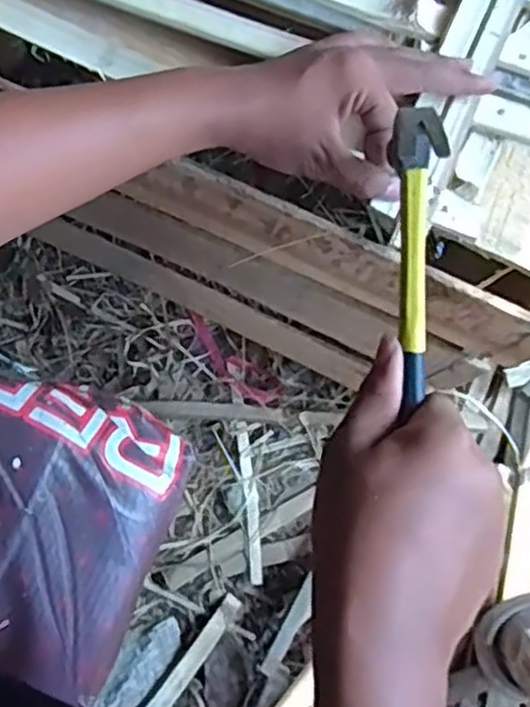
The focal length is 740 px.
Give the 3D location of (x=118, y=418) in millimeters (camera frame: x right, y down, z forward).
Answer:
(-117, 48, 589)

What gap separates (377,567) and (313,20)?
1.137 ft

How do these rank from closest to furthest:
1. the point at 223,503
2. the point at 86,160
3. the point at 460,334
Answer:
the point at 86,160 < the point at 460,334 < the point at 223,503

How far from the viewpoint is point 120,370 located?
2.605ft

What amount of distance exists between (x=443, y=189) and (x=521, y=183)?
7.1cm

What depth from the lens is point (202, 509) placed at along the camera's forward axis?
80.8 centimetres

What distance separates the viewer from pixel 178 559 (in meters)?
0.81

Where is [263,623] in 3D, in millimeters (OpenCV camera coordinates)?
(-8, 263, 811)

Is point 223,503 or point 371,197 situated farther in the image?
point 223,503

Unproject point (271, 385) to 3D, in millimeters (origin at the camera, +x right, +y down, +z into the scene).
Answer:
(3, 29, 820)

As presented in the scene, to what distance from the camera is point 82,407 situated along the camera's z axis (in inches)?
22.57

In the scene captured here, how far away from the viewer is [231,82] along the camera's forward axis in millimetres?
415

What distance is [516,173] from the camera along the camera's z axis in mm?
509

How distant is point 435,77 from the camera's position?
44.8 centimetres

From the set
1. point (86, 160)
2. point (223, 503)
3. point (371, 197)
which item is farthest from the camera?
point (223, 503)

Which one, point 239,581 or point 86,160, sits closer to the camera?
point 86,160

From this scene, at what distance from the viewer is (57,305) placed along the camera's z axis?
77.7 centimetres

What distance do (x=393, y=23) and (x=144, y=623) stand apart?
615 mm

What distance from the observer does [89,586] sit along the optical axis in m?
0.55

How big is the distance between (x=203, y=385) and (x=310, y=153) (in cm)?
40.5

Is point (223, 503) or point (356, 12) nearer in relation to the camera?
point (356, 12)

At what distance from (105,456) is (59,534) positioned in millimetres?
62

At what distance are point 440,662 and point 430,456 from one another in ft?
0.26
